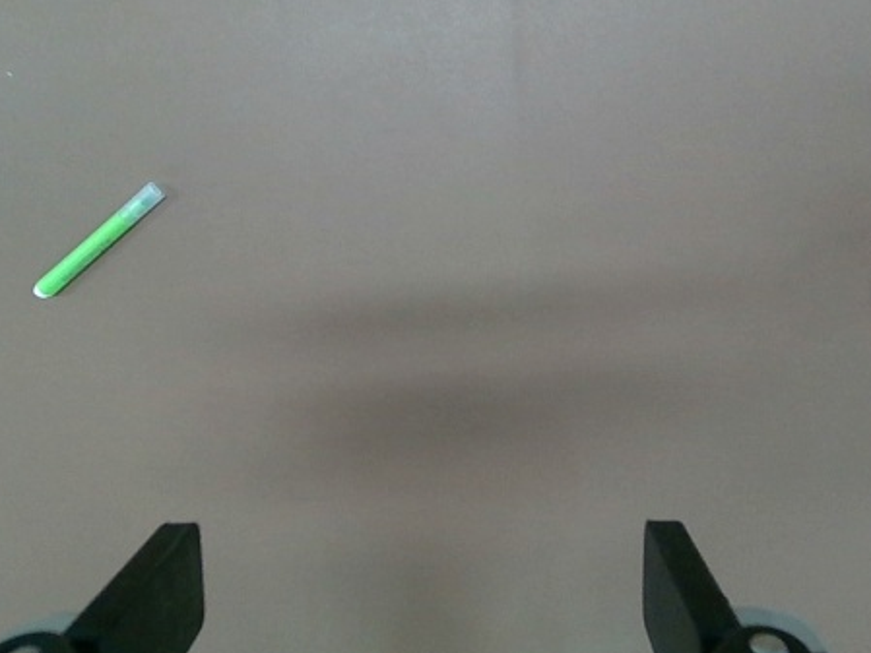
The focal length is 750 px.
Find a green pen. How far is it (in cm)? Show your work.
Position in the image: (96, 239)
Edges: (37, 297), (160, 188)
Size in the image = sqrt((160 - 37)**2 + (297 - 188)**2) = 164 px
Actual size ~ 13.7 cm
Depth = focal length * actual size / size in the image = 750 * 13.7 / 164 = 62.7 cm
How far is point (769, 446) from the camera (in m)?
0.626
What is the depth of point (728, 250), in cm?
59.9
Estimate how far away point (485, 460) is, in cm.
63.3
